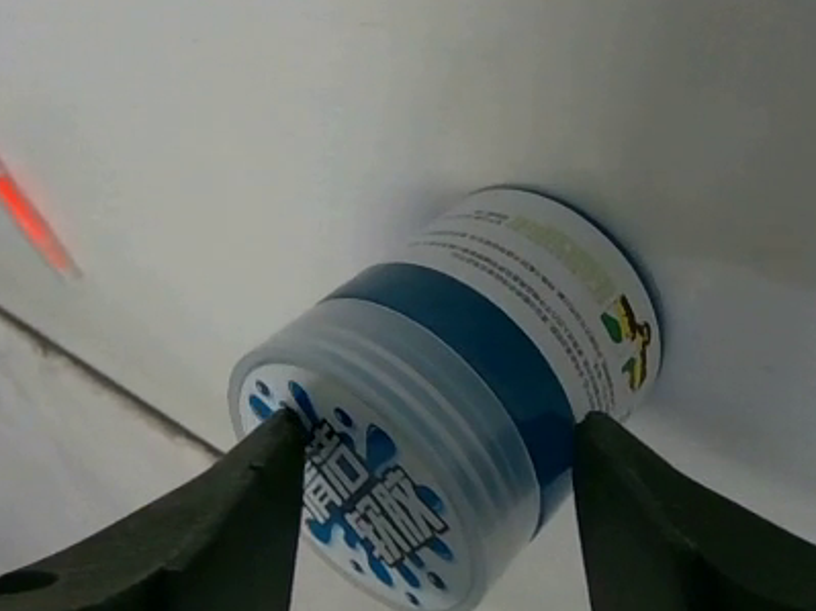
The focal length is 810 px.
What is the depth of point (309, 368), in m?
0.131
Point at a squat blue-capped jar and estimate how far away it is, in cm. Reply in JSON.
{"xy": [463, 385], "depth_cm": 13.0}
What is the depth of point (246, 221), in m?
0.249
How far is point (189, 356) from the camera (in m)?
0.325
